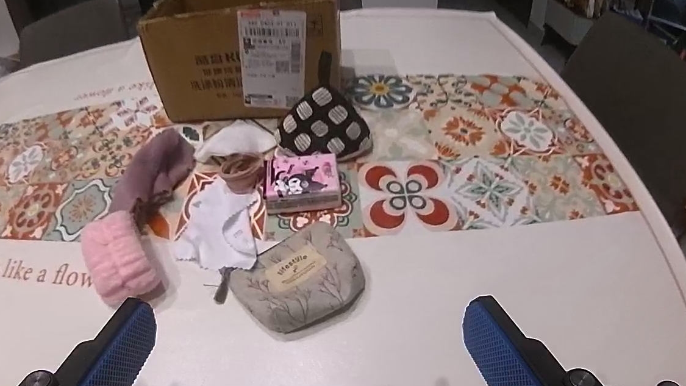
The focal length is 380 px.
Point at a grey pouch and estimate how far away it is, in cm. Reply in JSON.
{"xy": [311, 274], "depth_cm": 29.5}
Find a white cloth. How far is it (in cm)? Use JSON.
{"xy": [216, 238], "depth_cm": 33.8}
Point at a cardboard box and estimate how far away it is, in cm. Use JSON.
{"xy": [192, 43], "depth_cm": 39.1}
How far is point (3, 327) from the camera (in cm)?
27.5
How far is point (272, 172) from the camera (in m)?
0.355
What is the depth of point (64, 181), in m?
0.425
